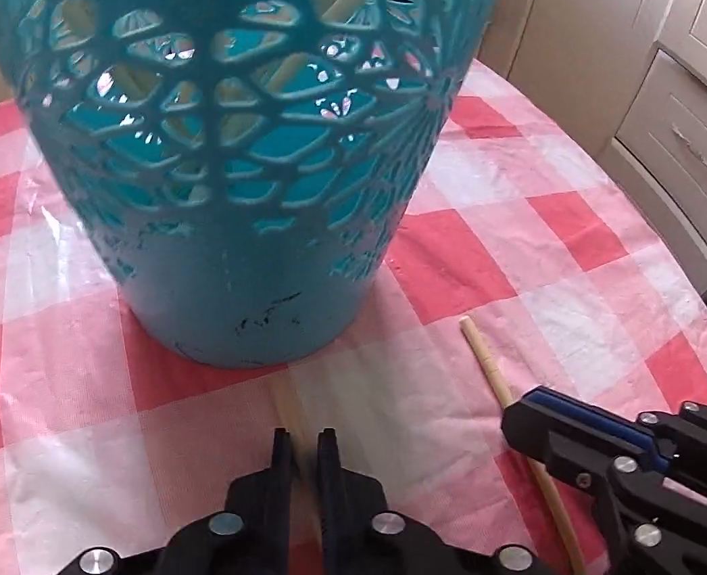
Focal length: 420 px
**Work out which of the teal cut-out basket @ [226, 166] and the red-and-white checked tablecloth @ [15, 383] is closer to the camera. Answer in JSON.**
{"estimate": "teal cut-out basket"}

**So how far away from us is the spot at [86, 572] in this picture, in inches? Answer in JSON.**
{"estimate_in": 2.0}

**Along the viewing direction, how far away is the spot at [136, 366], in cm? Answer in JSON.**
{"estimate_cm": 12.7}

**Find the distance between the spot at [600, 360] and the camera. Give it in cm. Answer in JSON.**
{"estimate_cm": 16.7}

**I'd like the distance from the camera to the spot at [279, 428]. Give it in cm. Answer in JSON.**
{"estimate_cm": 12.2}

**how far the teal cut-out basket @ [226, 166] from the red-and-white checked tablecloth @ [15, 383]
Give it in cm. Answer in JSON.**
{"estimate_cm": 12.4}

